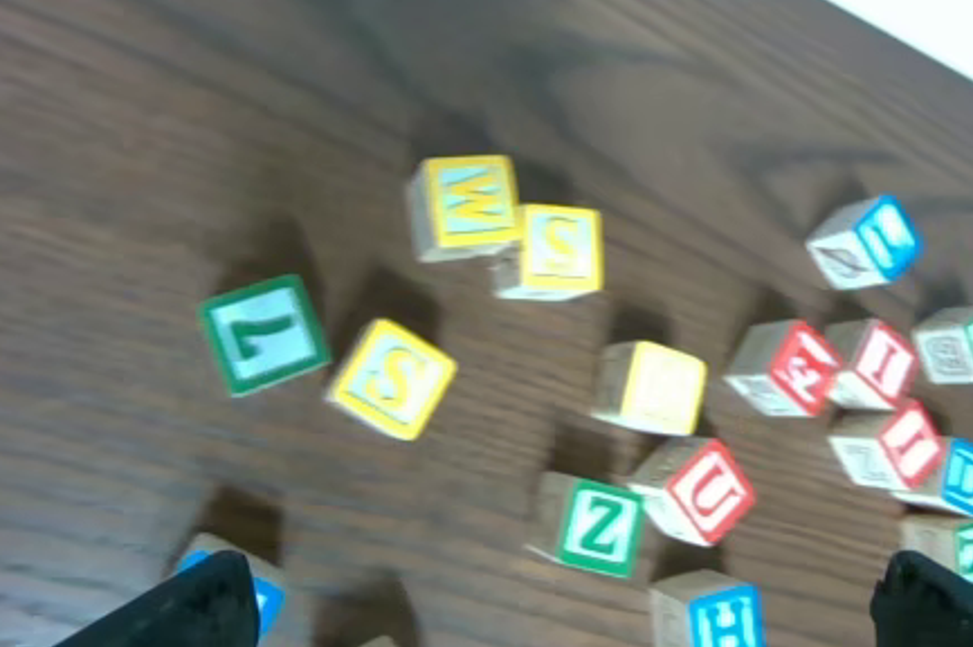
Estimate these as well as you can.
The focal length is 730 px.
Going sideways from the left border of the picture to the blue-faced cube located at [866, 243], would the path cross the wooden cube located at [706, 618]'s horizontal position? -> Yes
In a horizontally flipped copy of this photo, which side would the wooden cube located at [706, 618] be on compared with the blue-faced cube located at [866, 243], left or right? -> Right
